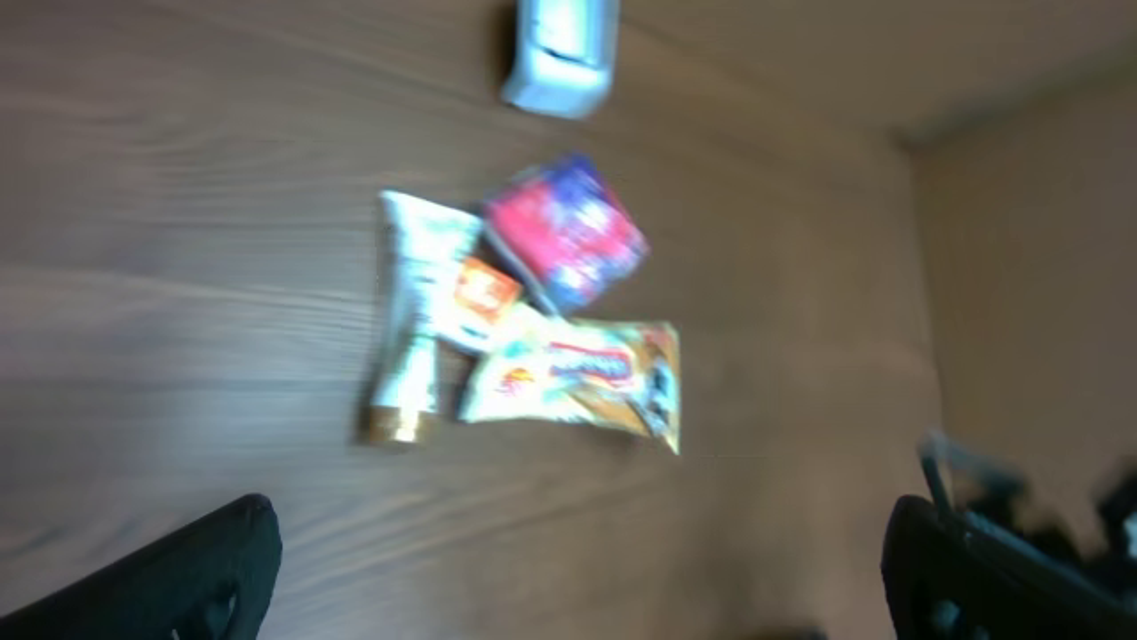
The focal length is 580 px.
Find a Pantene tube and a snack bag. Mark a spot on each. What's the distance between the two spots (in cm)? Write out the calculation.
Pantene tube: pixel (436, 230), depth ≈ 49.4 cm
Snack bag: pixel (574, 372), depth ≈ 52.5 cm
Difference across the image ≈ 17.2 cm
Depth difference = 52.5 - 49.4 = 3.1 cm
Total distance = √(difference across the image² + depth difference²) = √(17.2² + 3.1²) = 17.5 cm
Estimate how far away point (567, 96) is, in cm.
58.6
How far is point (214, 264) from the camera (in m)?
0.424
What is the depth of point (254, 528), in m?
0.082
